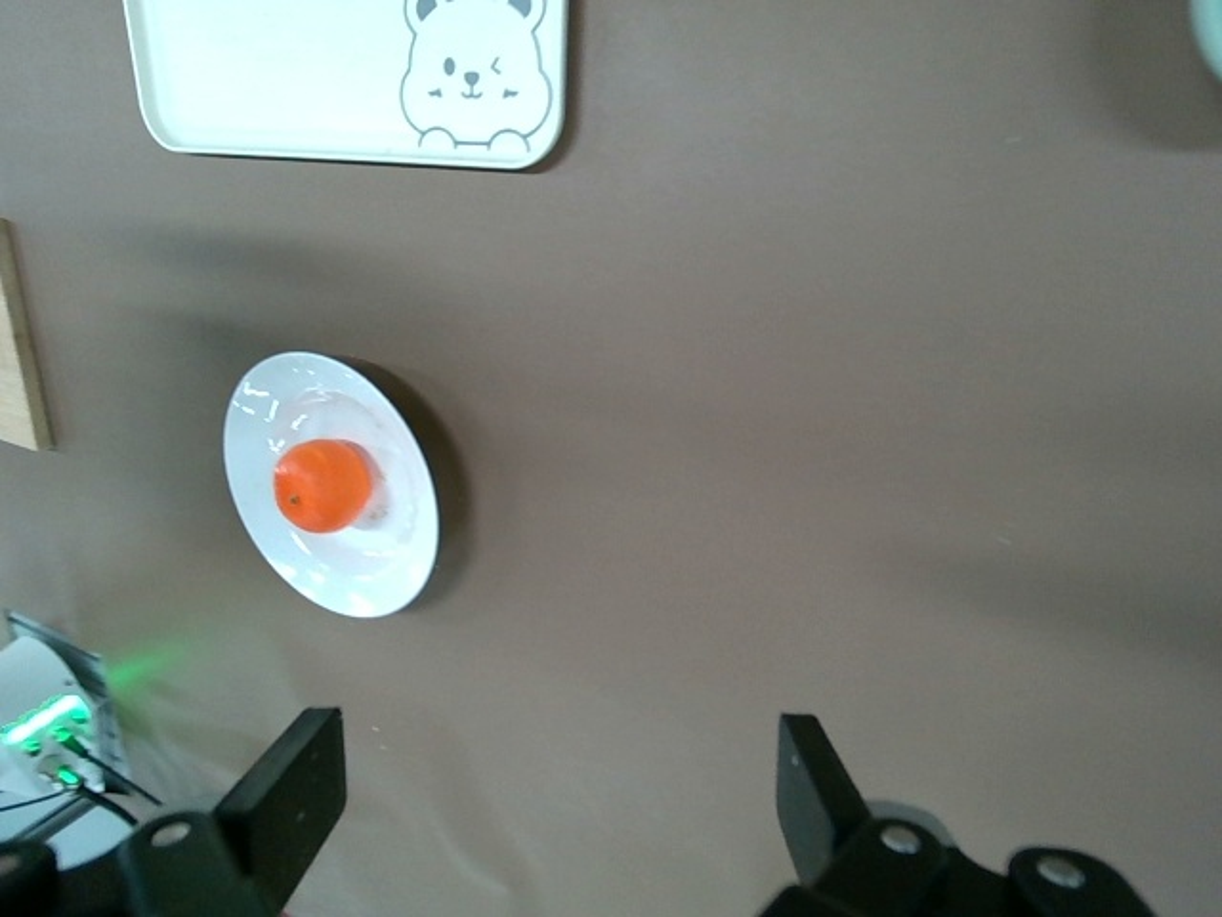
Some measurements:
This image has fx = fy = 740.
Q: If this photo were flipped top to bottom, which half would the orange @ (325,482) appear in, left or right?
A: Left.
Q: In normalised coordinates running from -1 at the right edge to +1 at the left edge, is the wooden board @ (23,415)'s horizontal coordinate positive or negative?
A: Positive.
